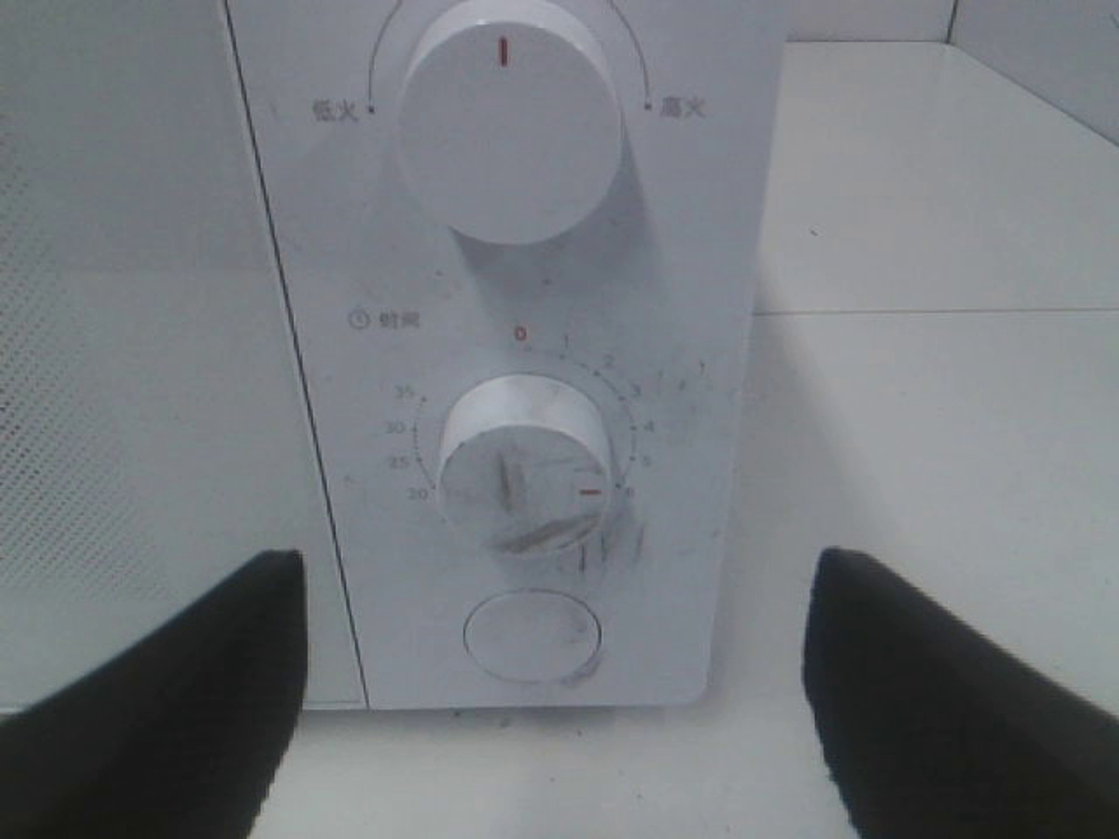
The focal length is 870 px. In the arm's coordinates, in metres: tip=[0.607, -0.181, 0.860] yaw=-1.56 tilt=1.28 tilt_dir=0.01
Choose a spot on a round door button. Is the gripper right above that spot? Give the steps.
Round door button: pixel (527, 635)
Where the gripper would land: below the image
Gap right in the image ≈ -0.005 m
Gap up in the image ≈ 0.064 m
Image right, in the arm's axes = (cos(yaw), sin(yaw)) = (cos(-1.56), sin(-1.56)) = (0.011, -1.000)
Image up, in the arm's axes = (-sin(yaw), cos(yaw)) = (1.000, 0.011)
Move = gap right × image right + gap up × image up = -0.005 × (0.011, -1.000) + 0.064 × (1.000, 0.011) = (0.064, 0.006) m
New position = tip + move = (0.607, -0.181) + (0.064, 0.006) = (0.671, -0.175) m
Length of the move = √(0.064² + 0.006²) = 0.064 m
Lined up (within 0.02 m)? 0.064 ≥ 0.02, so no
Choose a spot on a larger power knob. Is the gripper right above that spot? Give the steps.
Larger power knob: pixel (511, 119)
Where the gripper would land: below the image
Gap right in the image ≈ -0.008 m
Gap up in the image ≈ 0.058 m
Image right, in the arm's axes = (cos(yaw), sin(yaw)) = (cos(-1.56), sin(-1.56)) = (0.011, -1.000)
Image up, in the arm's axes = (-sin(yaw), cos(yaw)) = (1.000, 0.011)
Move = gap right × image right + gap up × image up = -0.008 × (0.011, -1.000) + 0.058 × (1.000, 0.011) = (0.058, 0.009) m
New position = tip + move = (0.607, -0.181) + (0.058, 0.009) = (0.665, -0.172) m
Length of the move = √(0.058² + 0.009²) = 0.059 m
Lined up (within 0.02 m)? 0.059 ≥ 0.02, so no
